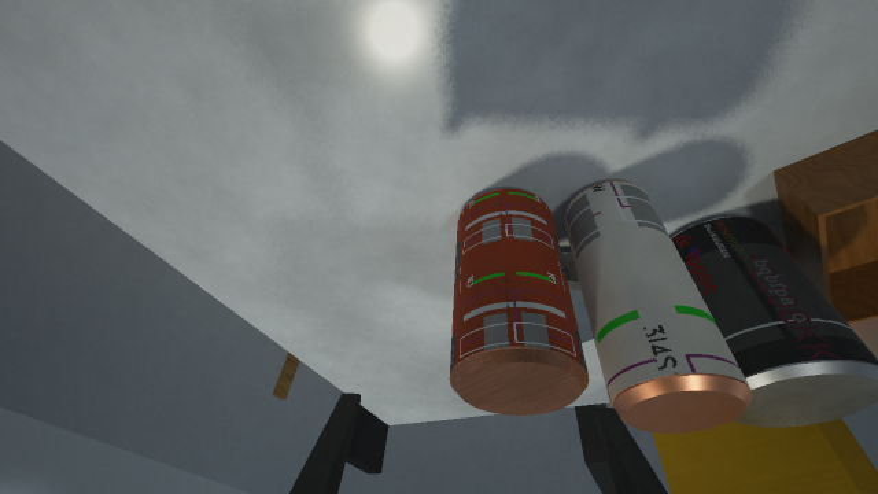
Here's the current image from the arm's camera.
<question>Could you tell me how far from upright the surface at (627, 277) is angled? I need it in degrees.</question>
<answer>0 degrees.</answer>
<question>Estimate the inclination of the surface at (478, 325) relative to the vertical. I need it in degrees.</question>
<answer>0 degrees.</answer>
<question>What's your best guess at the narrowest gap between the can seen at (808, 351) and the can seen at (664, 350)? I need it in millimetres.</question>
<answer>26 millimetres.</answer>
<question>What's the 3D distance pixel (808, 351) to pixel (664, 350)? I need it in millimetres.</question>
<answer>87 millimetres.</answer>
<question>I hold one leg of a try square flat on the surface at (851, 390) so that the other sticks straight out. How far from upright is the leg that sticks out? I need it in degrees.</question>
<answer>0 degrees.</answer>
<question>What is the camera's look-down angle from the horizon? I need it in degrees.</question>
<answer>45 degrees.</answer>
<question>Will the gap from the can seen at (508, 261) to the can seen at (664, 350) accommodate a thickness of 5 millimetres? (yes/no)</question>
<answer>Yes.</answer>
